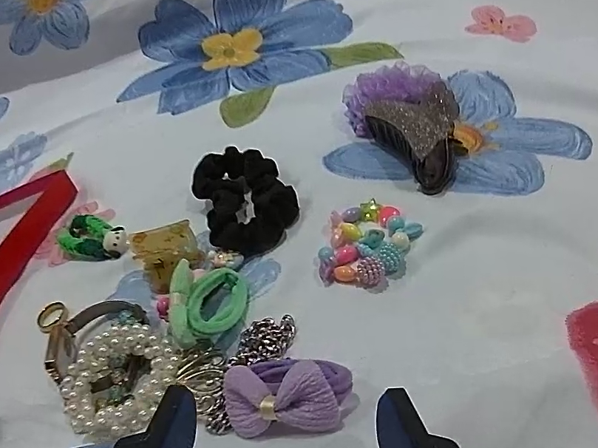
Prompt: Would a stick that only spans the distance from the camera to the black scrunchie at (222, 180) be long enough to touch the lilac bow at (304, 400) from the camera?
Response: Yes

Prompt: If a robot cleared objects in order of distance from the camera, nearest first, would the lilac bow at (304, 400) be cleared before the black scrunchie at (222, 180)?
Response: Yes

